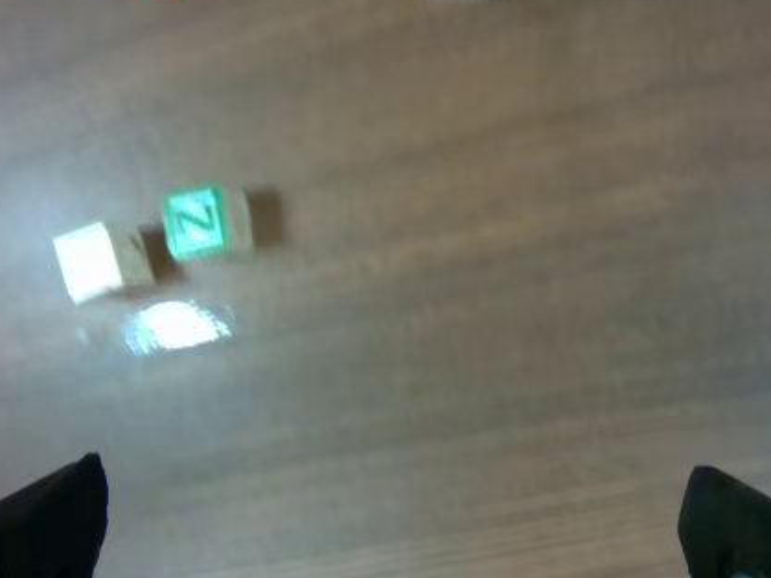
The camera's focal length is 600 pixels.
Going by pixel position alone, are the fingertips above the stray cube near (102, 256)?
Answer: No.
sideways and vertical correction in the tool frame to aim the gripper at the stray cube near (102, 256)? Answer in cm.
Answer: Left 14.0 cm and down 3.9 cm.
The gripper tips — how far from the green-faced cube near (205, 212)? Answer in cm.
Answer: Roughly 20.9 cm.
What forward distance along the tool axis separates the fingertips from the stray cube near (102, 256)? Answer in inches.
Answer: Roughly 7.4 in.
